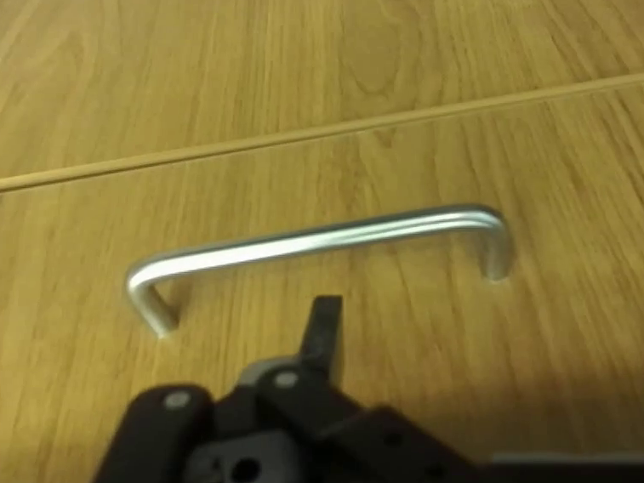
How far into the scene is the cabinet door near [367, 25], counting from the camera?
(A) 7.4in
(B) 11.3in
Answer: B
In this picture, how far from the camera is the spot at pixel [99, 31]?
(A) 9.0in
(B) 6.3in
(C) 12.8in
Answer: C
Depth reading at the spot at pixel [325, 22]?
(A) 11.6in
(B) 19.1in
(C) 4.3in
(D) 7.0in
Answer: A
Which of the spot at pixel [289, 170] or the spot at pixel [229, 341] is the shorter distance from the camera?
(A) the spot at pixel [229, 341]
(B) the spot at pixel [289, 170]
Answer: A
Identify whichever of the spot at pixel [557, 391] and the spot at pixel [225, 57] lies farther from the camera.
(A) the spot at pixel [557, 391]
(B) the spot at pixel [225, 57]
Answer: B
Length of the straight line joining the spot at pixel [289, 170] and the cabinet door near [367, 25]?
(A) 2.6in
(B) 3.8in
(C) 1.8in
(D) 1.3in
Answer: B
In this image, is the spot at pixel [327, 267] over 20in away from the camera?
(A) Yes
(B) No
Answer: B
